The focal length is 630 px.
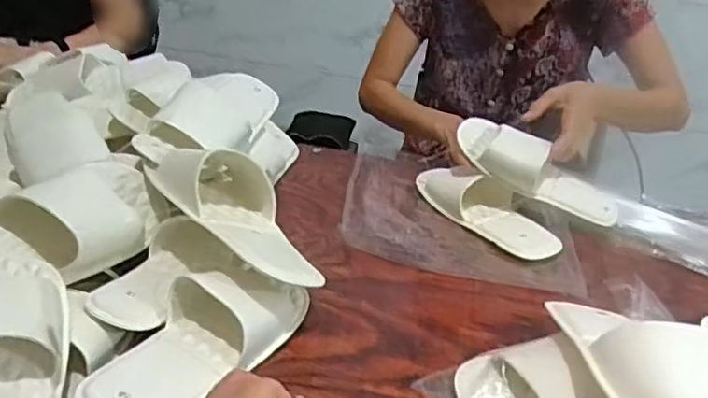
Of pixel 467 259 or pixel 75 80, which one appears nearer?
pixel 467 259

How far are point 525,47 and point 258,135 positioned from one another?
54.3 centimetres

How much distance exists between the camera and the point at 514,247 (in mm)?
762

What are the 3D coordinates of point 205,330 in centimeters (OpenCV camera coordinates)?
(-13.2, 11.7, 56.5)

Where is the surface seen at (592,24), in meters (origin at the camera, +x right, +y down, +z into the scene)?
(0.405, -0.295, 1.074)

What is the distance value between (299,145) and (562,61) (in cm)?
48.0

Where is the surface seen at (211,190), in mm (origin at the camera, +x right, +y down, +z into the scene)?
(-157, -10, 700)

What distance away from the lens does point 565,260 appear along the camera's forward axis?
750 mm

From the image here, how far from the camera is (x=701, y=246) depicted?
0.793 m

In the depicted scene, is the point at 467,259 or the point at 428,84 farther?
the point at 428,84

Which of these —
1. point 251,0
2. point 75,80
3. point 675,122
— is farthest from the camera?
point 251,0

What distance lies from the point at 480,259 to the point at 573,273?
0.351 ft

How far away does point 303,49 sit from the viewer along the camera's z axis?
2334 millimetres

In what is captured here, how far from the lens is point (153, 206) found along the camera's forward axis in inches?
26.61

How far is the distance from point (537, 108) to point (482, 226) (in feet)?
0.680

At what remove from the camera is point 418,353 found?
0.581 meters

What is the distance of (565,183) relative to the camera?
2.798 ft

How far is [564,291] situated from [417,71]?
74.2cm

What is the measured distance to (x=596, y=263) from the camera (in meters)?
0.769

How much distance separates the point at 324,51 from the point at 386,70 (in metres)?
1.234

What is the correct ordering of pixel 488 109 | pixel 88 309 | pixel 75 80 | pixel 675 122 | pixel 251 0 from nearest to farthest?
pixel 88 309 < pixel 75 80 < pixel 675 122 < pixel 488 109 < pixel 251 0

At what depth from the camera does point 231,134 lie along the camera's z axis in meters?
0.744

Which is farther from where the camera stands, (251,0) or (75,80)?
(251,0)
